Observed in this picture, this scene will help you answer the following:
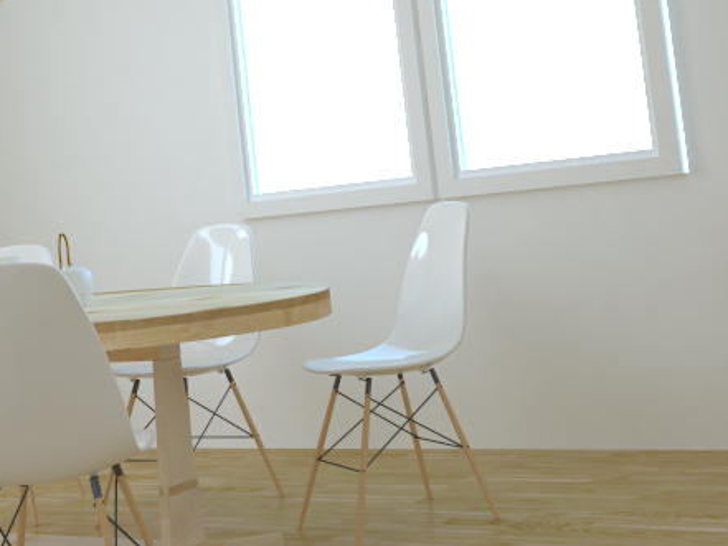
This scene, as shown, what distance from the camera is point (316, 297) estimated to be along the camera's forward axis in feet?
12.1

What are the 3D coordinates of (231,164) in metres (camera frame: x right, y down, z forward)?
(-0.52, -0.43, 5.82)

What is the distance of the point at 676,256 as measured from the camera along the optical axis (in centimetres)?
487

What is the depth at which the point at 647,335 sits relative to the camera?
4.96m

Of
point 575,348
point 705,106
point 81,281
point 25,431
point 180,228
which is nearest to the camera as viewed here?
point 25,431

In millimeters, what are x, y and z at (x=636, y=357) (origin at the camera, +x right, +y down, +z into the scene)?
(915, 277, 4995)

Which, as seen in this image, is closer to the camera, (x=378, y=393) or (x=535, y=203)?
(x=535, y=203)

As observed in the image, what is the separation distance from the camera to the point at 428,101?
208 inches

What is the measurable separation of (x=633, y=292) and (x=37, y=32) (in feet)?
9.78

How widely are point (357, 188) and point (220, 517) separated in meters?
1.37

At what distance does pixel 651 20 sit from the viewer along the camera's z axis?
15.6 ft

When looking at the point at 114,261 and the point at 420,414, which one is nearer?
the point at 420,414

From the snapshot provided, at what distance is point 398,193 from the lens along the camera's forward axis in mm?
5393

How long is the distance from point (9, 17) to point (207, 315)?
11.4ft

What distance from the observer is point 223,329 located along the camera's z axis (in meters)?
3.53

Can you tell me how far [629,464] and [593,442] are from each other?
32cm

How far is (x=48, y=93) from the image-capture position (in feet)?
21.0

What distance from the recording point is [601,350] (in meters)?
5.06

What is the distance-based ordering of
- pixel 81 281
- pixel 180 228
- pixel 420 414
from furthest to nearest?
pixel 180 228 → pixel 420 414 → pixel 81 281

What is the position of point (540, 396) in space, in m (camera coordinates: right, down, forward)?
(0.62, 0.42, 5.22)

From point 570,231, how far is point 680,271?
42 cm

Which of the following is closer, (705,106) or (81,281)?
(81,281)

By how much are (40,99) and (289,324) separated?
3.22 m
